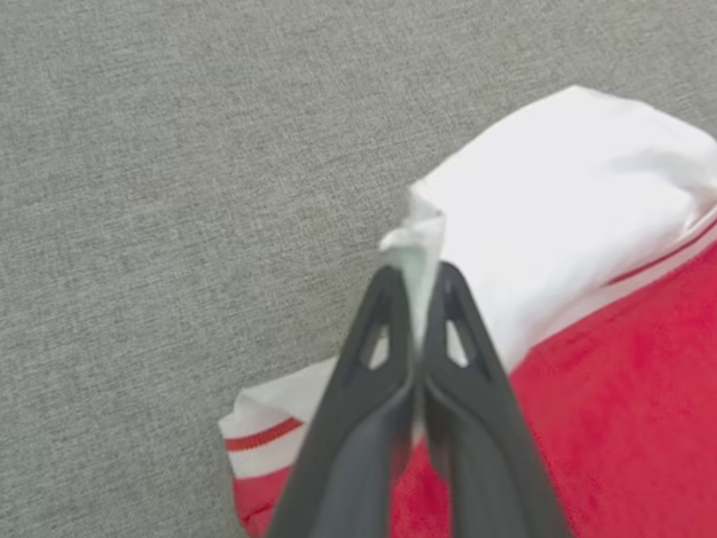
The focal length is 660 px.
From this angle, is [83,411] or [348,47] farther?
[348,47]

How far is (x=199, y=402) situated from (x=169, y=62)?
12.3 cm

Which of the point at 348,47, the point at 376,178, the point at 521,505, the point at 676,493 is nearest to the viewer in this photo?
the point at 521,505

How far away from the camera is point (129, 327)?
0.20 metres

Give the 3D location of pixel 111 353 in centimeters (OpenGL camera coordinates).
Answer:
(-7.0, -2.4, -19.2)

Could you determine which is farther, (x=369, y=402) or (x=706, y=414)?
(x=706, y=414)

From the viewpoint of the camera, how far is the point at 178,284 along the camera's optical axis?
7.88 inches

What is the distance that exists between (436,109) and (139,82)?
10.5 cm

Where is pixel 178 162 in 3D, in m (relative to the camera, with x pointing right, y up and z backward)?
(-0.059, 0.036, -0.216)

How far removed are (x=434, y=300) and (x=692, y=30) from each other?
23.2cm

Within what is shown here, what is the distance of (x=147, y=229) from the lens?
8.13 inches

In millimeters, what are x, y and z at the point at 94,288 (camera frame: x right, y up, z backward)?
(-78, -5, -199)

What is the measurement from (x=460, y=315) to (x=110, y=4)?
0.22 meters

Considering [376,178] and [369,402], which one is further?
[376,178]

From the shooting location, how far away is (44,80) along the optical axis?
0.23 meters

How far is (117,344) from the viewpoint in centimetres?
19.3

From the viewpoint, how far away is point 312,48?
239 millimetres

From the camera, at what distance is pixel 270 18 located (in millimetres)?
246

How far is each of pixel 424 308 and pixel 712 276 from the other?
0.532ft

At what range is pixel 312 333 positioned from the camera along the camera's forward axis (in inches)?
7.74

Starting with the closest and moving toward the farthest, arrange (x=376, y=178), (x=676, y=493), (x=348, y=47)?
1. (x=676, y=493)
2. (x=376, y=178)
3. (x=348, y=47)

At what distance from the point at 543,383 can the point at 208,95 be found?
148 mm

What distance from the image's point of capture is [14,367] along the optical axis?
189 mm
